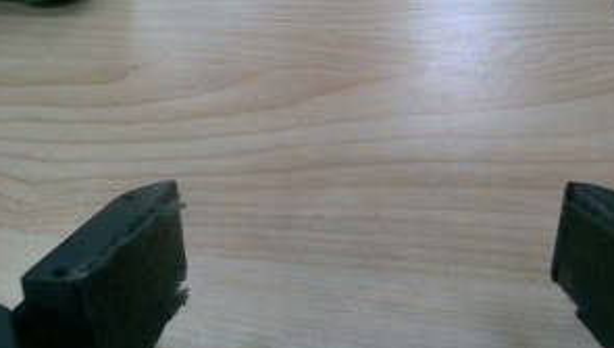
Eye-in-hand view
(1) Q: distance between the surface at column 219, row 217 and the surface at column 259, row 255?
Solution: approx. 0.8 inches
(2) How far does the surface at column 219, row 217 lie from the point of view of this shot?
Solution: approx. 5.6 inches
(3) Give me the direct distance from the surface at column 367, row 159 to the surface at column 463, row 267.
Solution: approx. 1.9 inches
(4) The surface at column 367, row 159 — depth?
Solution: approx. 5.9 inches
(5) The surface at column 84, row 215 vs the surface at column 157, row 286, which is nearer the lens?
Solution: the surface at column 157, row 286
